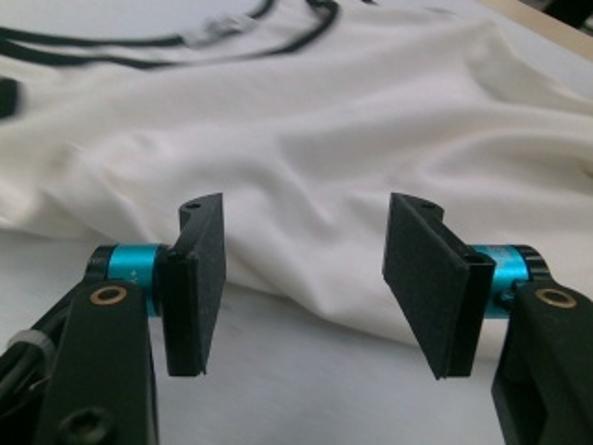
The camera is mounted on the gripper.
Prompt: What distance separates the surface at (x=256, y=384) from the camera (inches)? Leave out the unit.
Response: 5.2

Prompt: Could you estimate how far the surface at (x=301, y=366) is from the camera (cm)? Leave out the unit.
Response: 13.8

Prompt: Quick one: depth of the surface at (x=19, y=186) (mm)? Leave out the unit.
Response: 153

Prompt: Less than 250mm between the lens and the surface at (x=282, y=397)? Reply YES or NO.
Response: YES.

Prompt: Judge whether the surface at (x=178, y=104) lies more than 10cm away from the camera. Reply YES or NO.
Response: YES.

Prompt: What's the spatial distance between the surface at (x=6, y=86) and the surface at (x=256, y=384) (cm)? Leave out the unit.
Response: 18.9

